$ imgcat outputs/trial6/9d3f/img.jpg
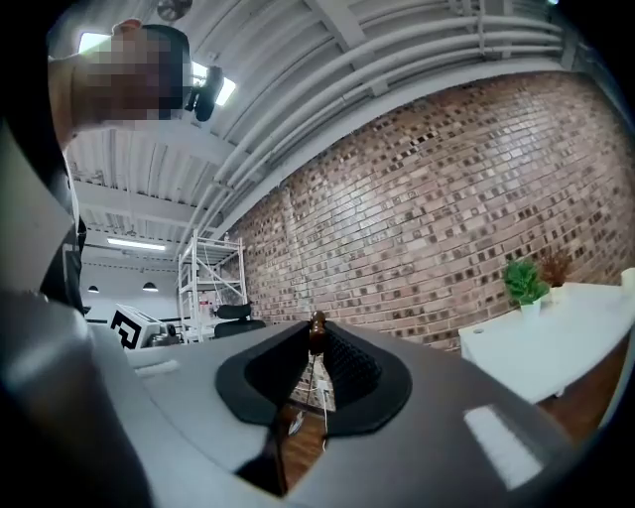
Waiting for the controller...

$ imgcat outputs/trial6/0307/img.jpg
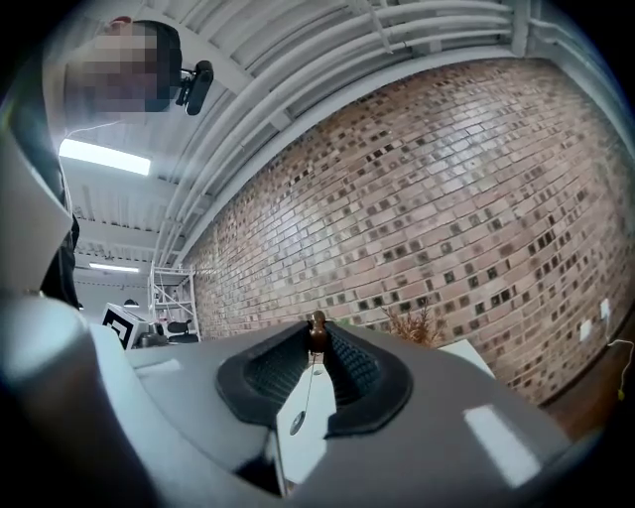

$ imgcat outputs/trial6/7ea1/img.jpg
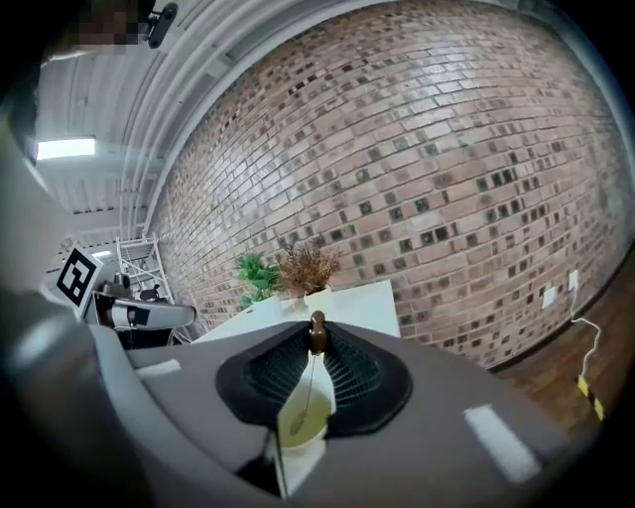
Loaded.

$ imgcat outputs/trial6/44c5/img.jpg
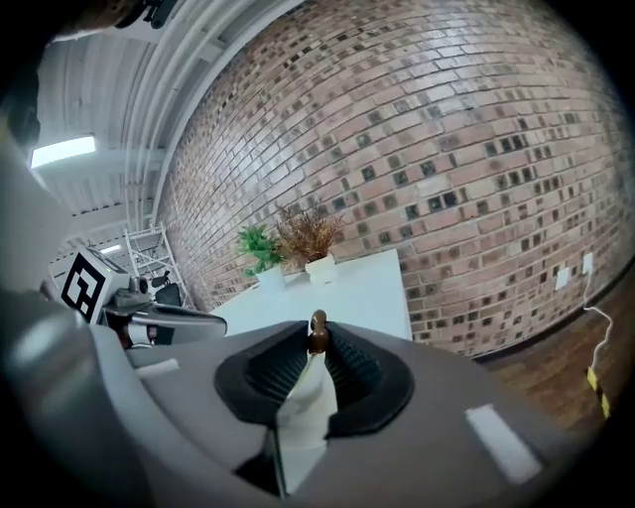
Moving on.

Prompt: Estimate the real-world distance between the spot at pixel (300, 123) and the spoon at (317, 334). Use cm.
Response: 73.0

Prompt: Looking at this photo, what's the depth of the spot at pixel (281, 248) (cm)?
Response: 56.7

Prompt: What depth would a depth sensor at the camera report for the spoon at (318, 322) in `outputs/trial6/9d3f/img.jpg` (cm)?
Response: 10.6

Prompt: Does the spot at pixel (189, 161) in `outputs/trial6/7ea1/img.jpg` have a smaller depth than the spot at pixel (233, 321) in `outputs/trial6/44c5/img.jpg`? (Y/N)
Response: N

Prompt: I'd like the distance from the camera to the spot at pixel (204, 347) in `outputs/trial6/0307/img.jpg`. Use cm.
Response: 5.3

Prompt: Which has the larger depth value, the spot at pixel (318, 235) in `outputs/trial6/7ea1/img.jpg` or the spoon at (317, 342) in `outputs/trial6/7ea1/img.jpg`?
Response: spot at pixel (318, 235) in `outputs/trial6/7ea1/img.jpg`

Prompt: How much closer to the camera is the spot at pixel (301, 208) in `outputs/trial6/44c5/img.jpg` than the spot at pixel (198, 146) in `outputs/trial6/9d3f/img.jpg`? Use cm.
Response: 48.1

